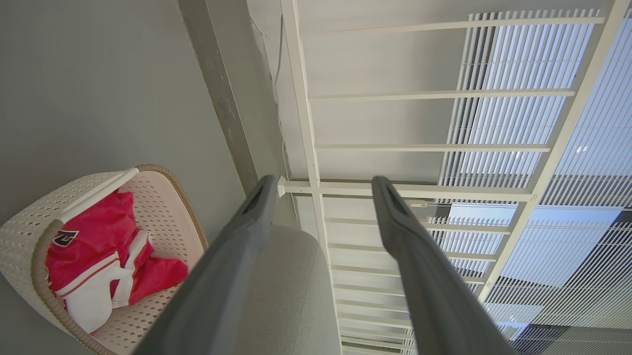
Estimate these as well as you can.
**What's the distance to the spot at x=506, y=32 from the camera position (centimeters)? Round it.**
67

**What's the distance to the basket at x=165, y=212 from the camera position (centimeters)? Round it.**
44

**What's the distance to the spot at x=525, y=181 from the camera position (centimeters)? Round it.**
90

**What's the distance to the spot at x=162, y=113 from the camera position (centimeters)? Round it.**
53

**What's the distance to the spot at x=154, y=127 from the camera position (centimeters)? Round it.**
52

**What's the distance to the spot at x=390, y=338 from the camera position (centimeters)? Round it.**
168

